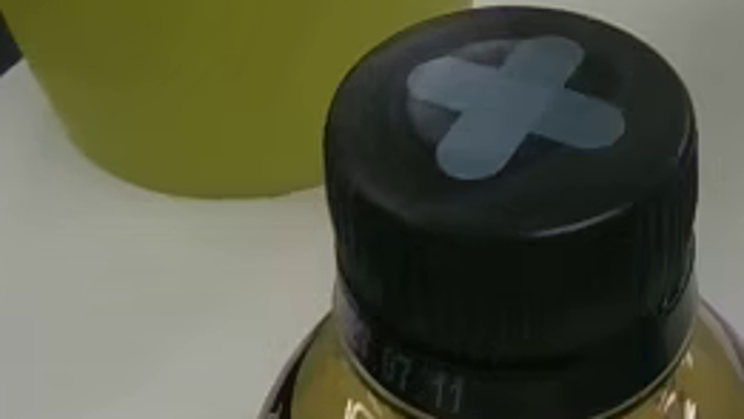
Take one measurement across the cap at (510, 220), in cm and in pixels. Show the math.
Actual size ~ 2.8 cm
Edges: (334, 220), (691, 220)
Apparent size = 691 - 334 = 357 px
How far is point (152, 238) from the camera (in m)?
0.36
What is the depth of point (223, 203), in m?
0.38
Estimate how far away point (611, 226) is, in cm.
8.1
